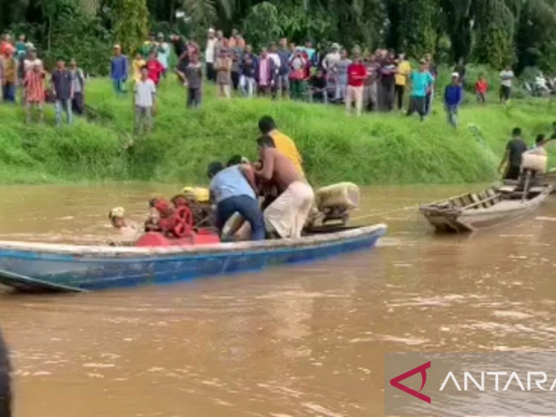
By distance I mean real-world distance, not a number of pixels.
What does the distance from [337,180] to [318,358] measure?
13.5 meters

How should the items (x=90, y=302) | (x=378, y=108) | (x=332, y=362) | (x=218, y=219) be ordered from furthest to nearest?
(x=378, y=108) → (x=218, y=219) → (x=90, y=302) → (x=332, y=362)

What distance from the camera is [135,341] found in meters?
7.79

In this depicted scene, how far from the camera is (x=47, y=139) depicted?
20234 millimetres

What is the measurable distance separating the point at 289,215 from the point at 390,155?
10.4 meters

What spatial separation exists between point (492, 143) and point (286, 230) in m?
15.0

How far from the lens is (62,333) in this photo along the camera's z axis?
26.2ft

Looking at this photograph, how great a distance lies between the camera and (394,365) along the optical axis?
734 cm

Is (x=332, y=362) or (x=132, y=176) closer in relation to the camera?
(x=332, y=362)

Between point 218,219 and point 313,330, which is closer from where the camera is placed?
point 313,330

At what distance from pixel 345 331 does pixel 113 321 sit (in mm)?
1940

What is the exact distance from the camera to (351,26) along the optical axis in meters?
29.7

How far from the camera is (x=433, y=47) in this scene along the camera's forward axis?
99.9 feet

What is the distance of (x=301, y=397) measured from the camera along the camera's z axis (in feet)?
21.2

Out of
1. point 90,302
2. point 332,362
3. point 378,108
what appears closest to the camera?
point 332,362

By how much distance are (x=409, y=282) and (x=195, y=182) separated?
10092mm

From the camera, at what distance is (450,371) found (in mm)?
7220

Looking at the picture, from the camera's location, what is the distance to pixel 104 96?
22.4 metres

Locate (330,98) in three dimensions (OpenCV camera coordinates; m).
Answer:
(1.23, -2.56, 23.67)

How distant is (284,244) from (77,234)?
142 inches

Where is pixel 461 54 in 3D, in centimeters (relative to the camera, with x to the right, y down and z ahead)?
(604, -506, 3326)

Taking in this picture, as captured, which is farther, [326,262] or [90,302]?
[326,262]

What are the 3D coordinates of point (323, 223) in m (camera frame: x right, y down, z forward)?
(0.60, 0.20, 13.28)
